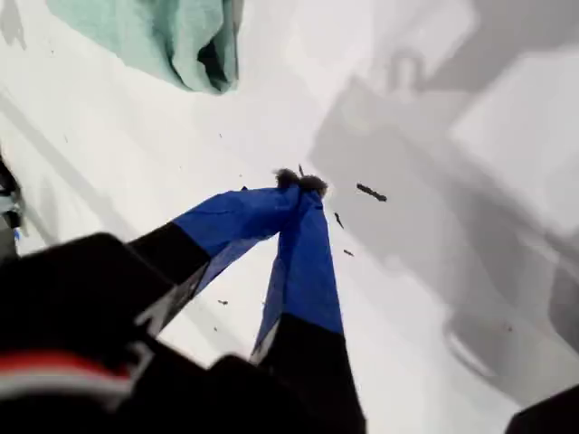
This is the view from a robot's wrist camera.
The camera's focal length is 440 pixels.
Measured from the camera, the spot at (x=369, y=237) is 0.200 meters away.
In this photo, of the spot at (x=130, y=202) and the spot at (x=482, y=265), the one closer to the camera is the spot at (x=482, y=265).
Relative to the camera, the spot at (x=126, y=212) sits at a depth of 0.384 meters.
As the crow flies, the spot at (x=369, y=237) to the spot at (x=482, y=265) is 0.050 meters.
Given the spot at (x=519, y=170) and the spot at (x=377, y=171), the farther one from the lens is the spot at (x=377, y=171).
